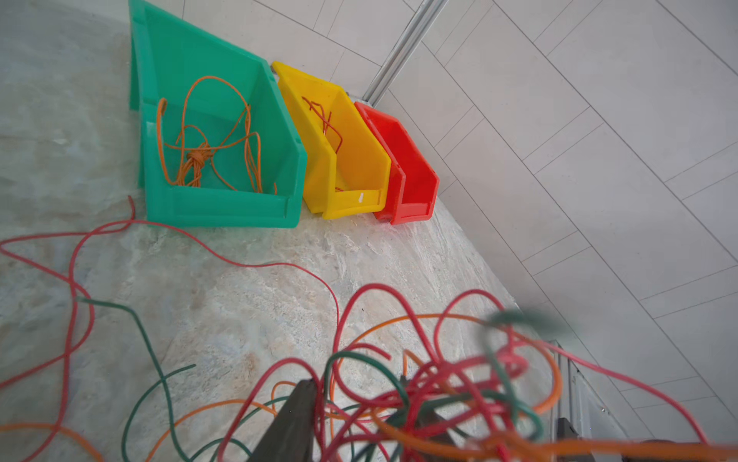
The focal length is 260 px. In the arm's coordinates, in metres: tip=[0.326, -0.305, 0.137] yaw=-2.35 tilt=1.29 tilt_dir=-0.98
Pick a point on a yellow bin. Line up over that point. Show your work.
Yellow bin: pixel (359, 200)
Spot straight below the gripper: (247, 440)
Offset right in the image ~ 0.059 m
Offset up in the image ~ 0.235 m
Image right, in the arm's axes = (cos(yaw), sin(yaw)) = (cos(-2.35), sin(-2.35)) = (-0.703, -0.711)
Image up, in the arm's axes = (-sin(yaw), cos(yaw)) = (0.711, -0.703)
Move = offset right * image right + offset up * image up = 0.059 * (-0.703, -0.711) + 0.235 * (0.711, -0.703) = (0.126, -0.207) m
Target = tip + move = (0.326, -0.305) + (0.126, -0.207) = (0.452, -0.512) m
Distance to move = sqrt(0.126**2 + (-0.207)**2) = 0.242 m
Already lined up (within 0.02 m)? 0.242 >= 0.02, so no
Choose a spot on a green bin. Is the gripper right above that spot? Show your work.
Green bin: pixel (223, 208)
Spot straight below the gripper: (247, 440)
Offset right in the image ~ -0.072 m
Offset up in the image ~ 0.133 m
Image right, in the arm's axes = (cos(yaw), sin(yaw)) = (cos(-2.35), sin(-2.35)) = (-0.703, -0.711)
Image up, in the arm's axes = (-sin(yaw), cos(yaw)) = (0.711, -0.703)
Move = offset right * image right + offset up * image up = -0.072 * (-0.703, -0.711) + 0.133 * (0.711, -0.703) = (0.145, -0.042) m
Target = tip + move = (0.326, -0.305) + (0.145, -0.042) = (0.471, -0.347) m
Distance to move = sqrt(0.145**2 + (-0.042)**2) = 0.151 m
Lined up (within 0.02 m)? 0.151 >= 0.02, so no
